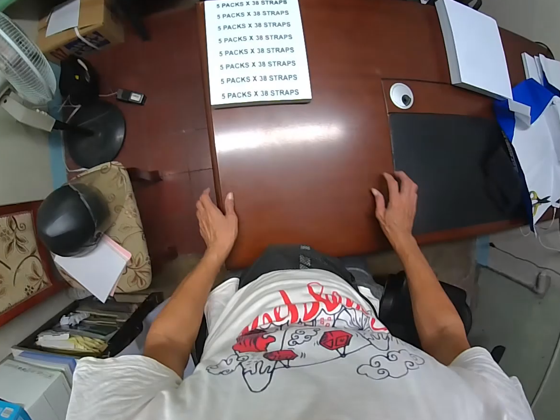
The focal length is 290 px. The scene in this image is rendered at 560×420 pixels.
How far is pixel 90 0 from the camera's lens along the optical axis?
3.969ft

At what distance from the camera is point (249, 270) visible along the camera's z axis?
0.544 m

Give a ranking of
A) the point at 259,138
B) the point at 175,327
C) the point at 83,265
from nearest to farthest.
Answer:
the point at 175,327 → the point at 259,138 → the point at 83,265

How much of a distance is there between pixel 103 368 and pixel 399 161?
727mm

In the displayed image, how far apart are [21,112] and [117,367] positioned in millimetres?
1012

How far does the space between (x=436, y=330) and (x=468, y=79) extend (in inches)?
24.71

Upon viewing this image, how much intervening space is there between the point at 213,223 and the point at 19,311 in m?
0.897

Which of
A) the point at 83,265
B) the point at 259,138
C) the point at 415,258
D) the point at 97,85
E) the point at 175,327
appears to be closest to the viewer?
the point at 175,327

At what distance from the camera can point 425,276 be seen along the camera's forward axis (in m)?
0.503

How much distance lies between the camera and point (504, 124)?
0.635 m

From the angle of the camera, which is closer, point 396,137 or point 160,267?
point 396,137

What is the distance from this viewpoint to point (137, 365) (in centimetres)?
26.9

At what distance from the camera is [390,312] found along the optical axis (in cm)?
95.6

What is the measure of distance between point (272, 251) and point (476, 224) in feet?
2.086

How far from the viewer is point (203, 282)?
509 mm

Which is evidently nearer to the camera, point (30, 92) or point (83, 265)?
point (30, 92)

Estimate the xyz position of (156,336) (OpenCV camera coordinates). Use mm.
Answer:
(-183, 191, 384)

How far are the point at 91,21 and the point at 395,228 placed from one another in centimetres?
220.5

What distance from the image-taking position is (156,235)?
4.605 feet

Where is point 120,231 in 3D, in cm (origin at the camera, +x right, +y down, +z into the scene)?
(-56.1, 7.0, 93.0)

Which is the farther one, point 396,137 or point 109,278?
point 109,278

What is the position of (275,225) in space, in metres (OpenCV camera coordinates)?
(-0.010, 0.034, 0.656)

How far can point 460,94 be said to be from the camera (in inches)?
25.93
